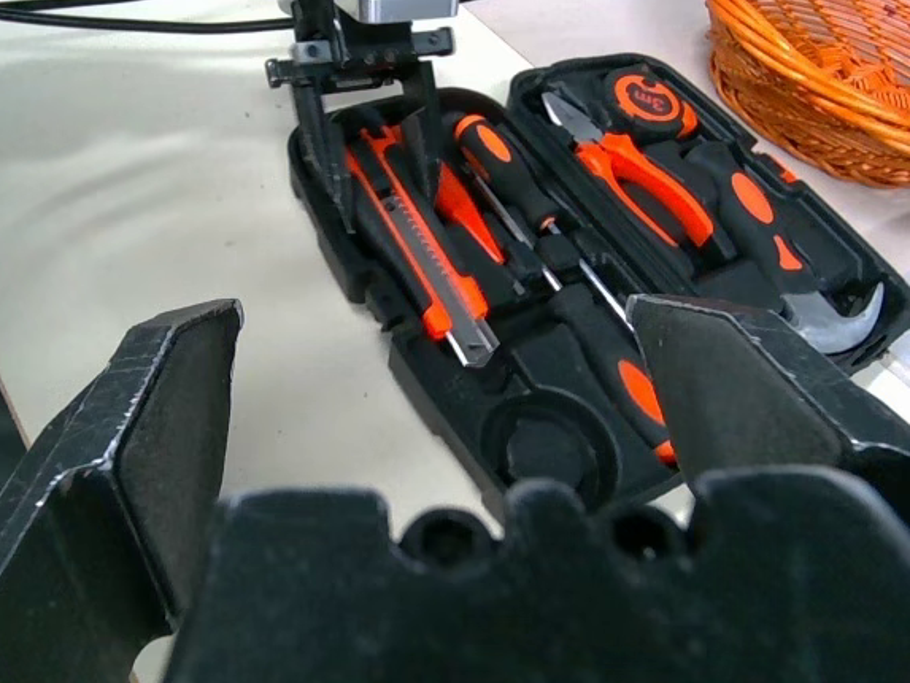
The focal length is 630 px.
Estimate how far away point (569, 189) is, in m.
0.334
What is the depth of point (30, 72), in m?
0.348
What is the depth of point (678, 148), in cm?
37.2
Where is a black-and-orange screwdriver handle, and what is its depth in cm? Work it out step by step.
Location: (748, 216)
Edge pixels: (700, 145), (802, 292)
Size in the image = sqrt((802 - 700)^2 + (292 - 145)^2) = 179 px
True size ≈ 10.2 cm
Distance from the camera = focal length * true size / size in the image = 630 * 10.2 / 179 = 35.9 cm
